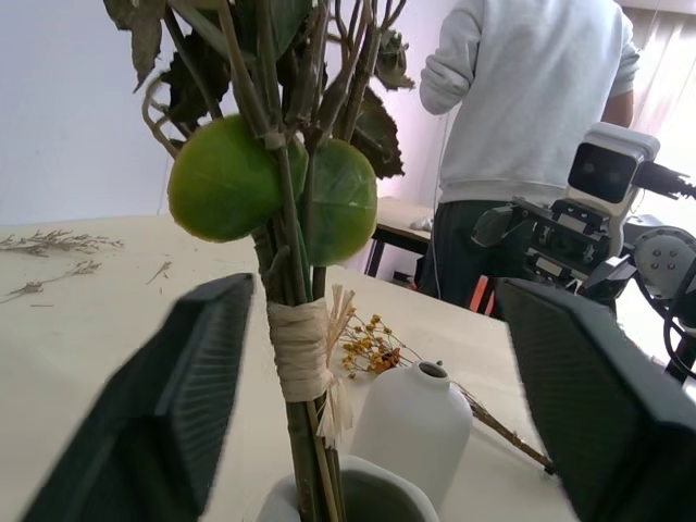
Tell me the distance between the camera and the point at (226, 163). Answer: The camera is 0.10 metres from the point at (226, 163).
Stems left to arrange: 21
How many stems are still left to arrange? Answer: There are 21 stems left to arrange.
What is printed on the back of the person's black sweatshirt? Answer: The sweatshirt is light grey, not black, and its back looks plain.
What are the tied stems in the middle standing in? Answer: A white container
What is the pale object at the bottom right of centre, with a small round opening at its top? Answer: A white vase
Estimate the camera's range to the point at (108, 398). Answer: It's about 0.06 metres away.
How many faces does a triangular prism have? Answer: Five faces
Along the viewing direction, how far away is the person seen at (530, 103)? Answer: Estimated at 1.01 metres.
